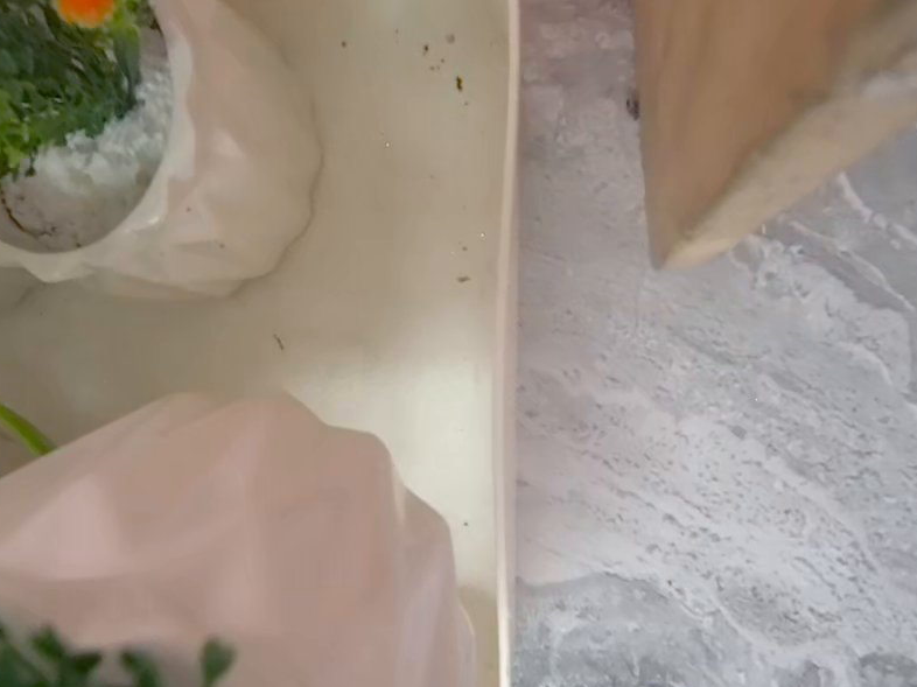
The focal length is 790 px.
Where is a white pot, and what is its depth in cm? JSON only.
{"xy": [218, 217], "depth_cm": 20.9}
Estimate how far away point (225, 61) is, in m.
0.201
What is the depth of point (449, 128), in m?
0.252
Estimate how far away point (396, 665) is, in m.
0.099
